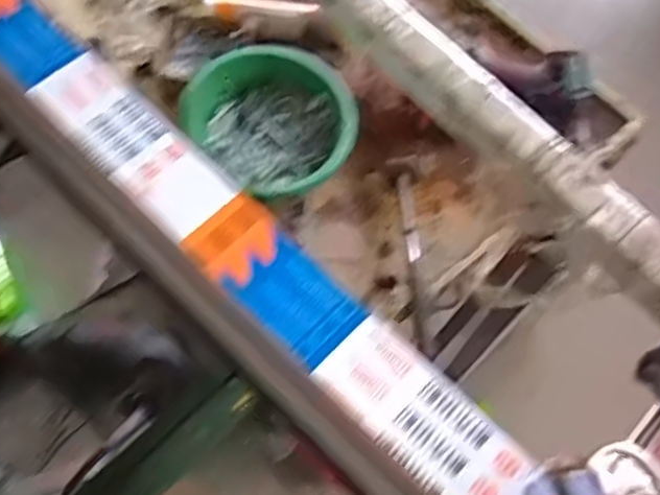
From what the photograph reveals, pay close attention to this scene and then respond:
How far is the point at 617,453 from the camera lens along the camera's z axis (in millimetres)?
466

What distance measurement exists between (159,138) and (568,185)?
39.6 centimetres

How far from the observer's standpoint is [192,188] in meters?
0.573

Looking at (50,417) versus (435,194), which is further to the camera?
(435,194)

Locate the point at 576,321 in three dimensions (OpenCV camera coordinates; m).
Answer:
(0.416, 0.124, 1.170)

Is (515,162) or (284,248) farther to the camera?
(515,162)

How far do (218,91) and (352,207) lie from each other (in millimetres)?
237

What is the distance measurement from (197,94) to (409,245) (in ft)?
1.121

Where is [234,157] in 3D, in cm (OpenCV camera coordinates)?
(-12.9, -12.2, 90.5)

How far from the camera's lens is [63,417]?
2.328ft

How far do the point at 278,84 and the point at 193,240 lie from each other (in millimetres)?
435

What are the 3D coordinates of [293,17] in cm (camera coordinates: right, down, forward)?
(-5.4, -34.1, 100.0)

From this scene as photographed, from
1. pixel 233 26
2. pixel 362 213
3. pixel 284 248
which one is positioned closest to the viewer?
pixel 284 248

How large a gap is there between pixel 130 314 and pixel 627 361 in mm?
842

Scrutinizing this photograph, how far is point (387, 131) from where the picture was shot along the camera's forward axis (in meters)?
1.003

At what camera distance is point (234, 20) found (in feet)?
3.303

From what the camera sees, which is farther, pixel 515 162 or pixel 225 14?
pixel 225 14

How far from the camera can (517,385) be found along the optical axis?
129.3 cm

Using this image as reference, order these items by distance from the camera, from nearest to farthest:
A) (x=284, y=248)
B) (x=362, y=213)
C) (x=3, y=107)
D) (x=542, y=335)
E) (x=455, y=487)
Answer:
(x=455, y=487)
(x=284, y=248)
(x=3, y=107)
(x=362, y=213)
(x=542, y=335)

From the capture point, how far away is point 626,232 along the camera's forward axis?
2.168ft

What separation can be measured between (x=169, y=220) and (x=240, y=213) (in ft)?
0.197

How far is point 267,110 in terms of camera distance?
0.937 metres

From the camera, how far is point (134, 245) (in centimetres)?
61.2
